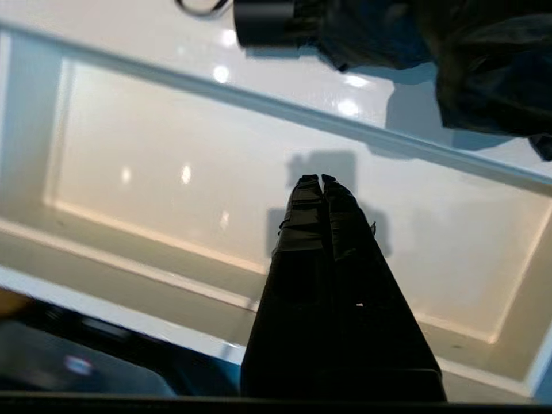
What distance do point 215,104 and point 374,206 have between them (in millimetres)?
192

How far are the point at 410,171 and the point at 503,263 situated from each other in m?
0.14

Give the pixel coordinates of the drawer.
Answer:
(19, 133)

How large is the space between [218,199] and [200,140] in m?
0.07

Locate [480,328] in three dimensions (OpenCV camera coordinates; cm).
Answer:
(22.3, 13.2, 39.6)

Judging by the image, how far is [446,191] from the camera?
0.37 meters

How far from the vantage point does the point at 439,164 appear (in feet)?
1.19

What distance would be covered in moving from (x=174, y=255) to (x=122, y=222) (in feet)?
0.25

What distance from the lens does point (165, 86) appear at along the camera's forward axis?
0.38m

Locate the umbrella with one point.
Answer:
(520, 58)

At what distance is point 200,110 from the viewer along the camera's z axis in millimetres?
383

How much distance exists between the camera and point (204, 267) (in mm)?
388

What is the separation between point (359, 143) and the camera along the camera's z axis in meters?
0.37

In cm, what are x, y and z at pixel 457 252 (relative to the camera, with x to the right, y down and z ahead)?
(18.8, 4.7, 37.9)

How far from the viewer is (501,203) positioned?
36.1 cm

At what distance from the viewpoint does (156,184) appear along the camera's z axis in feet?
1.33
